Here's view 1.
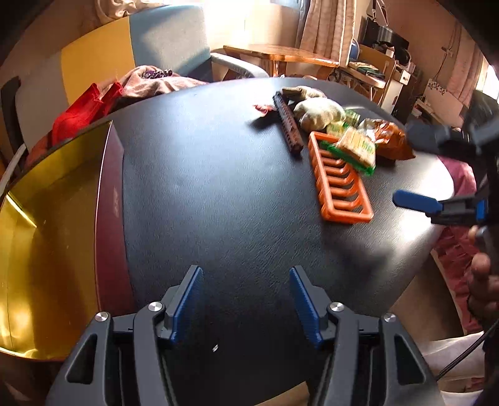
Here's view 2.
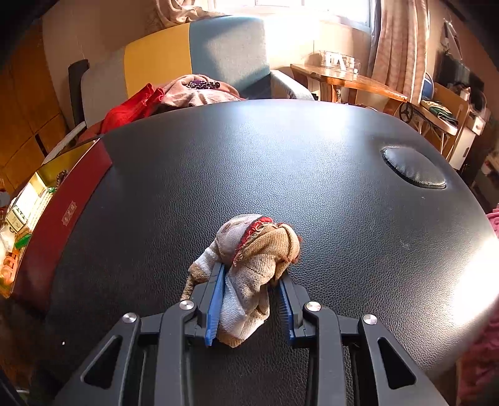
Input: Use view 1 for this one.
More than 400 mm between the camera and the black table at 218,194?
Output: no
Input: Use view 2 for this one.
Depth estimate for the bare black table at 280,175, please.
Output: 211 mm
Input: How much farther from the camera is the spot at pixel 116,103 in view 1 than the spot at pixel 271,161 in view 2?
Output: 195 mm
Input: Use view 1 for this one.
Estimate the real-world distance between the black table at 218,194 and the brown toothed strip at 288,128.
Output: 142 mm
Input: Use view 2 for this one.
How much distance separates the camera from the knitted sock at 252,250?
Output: 103 mm
